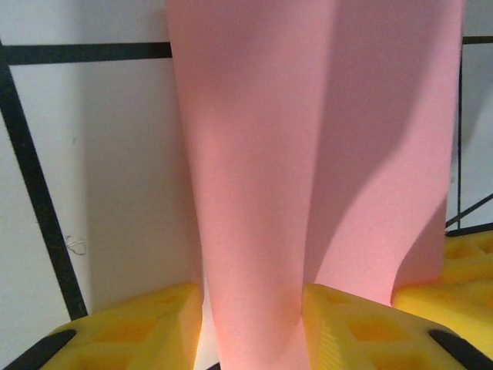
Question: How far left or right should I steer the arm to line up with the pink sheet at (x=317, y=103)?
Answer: 0.020m to the right

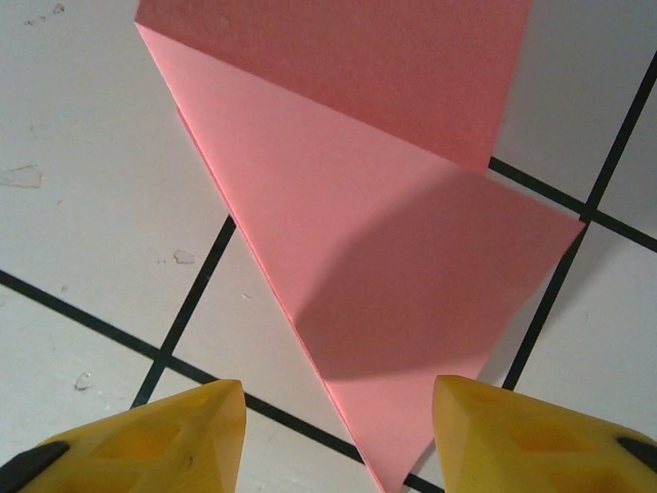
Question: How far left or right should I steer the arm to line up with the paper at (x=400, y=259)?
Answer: 0.020m to the right

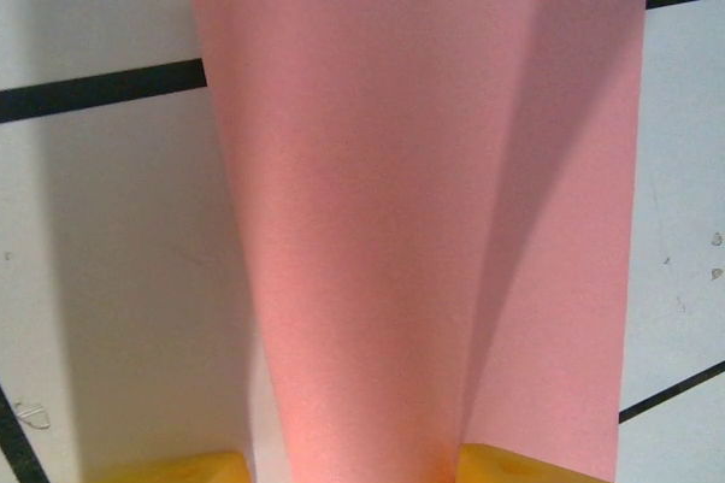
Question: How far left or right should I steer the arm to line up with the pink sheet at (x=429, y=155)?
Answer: 0.015m to the right

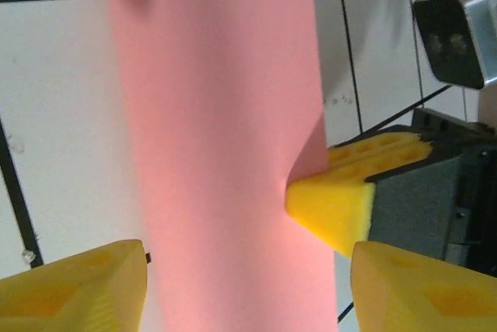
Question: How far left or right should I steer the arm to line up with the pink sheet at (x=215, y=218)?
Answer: 0.012m to the left

